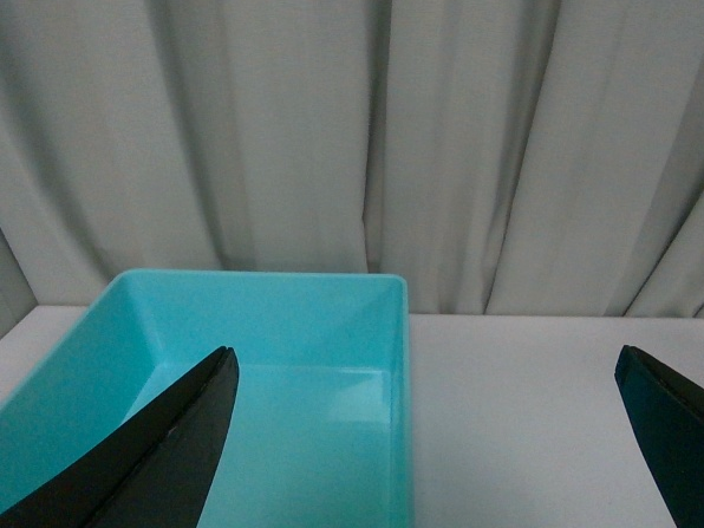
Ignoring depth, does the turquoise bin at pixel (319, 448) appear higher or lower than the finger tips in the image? lower
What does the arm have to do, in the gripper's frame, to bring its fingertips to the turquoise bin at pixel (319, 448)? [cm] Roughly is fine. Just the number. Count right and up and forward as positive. [-5, -25, 17]
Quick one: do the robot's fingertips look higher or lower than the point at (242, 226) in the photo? lower
